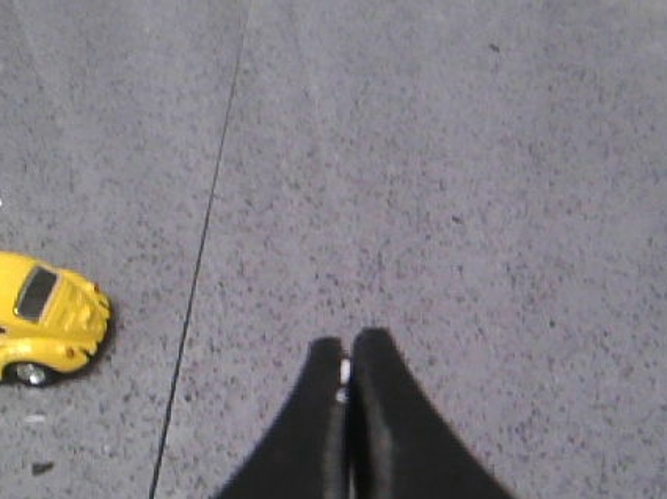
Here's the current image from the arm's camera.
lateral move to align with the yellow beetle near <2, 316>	left: 0.134 meters
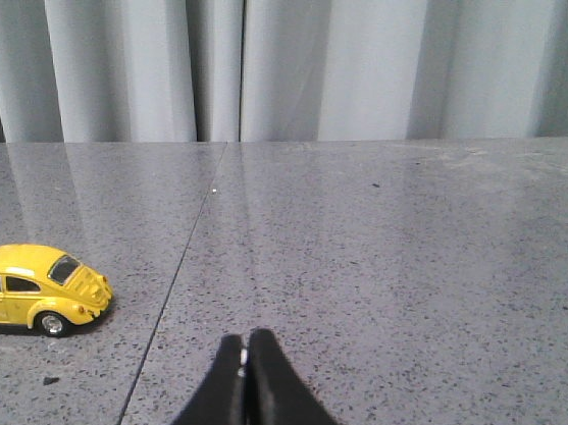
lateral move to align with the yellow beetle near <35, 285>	left: 0.118 meters
